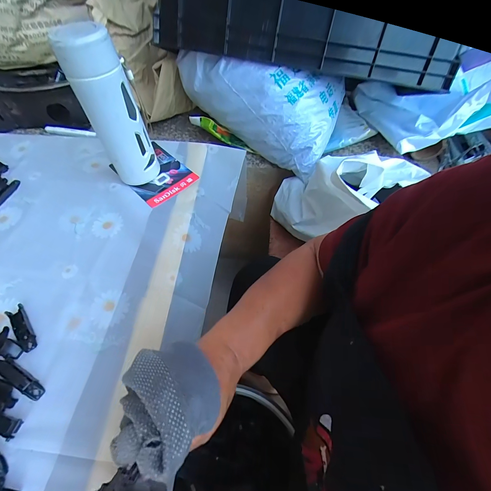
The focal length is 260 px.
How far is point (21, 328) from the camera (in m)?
0.322
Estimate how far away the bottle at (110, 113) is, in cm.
39.3
